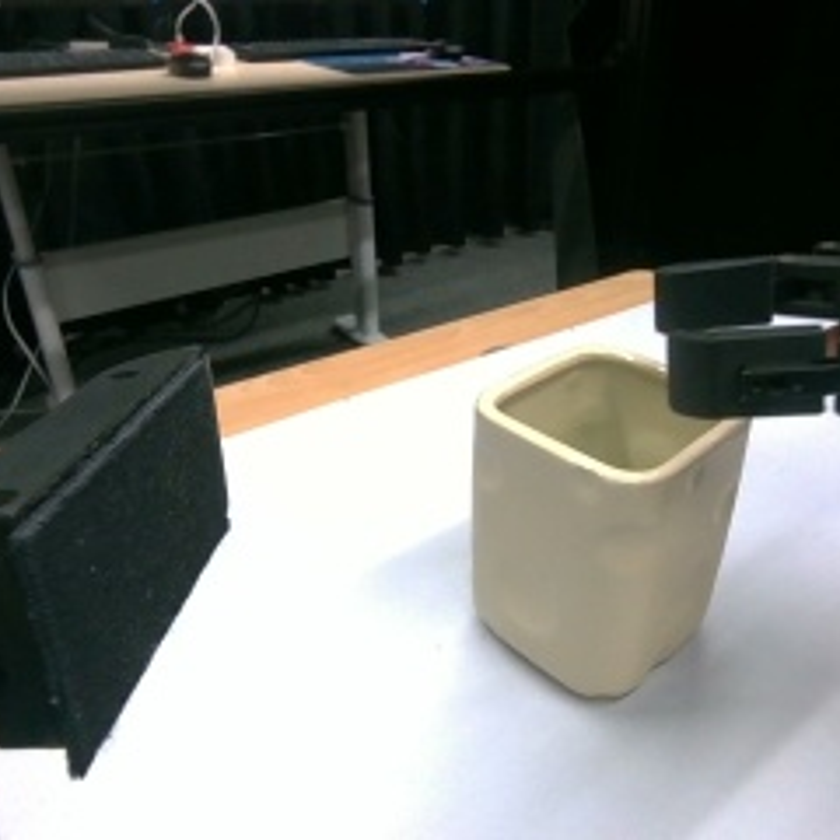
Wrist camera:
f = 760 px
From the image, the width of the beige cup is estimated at 9.7 centimetres.
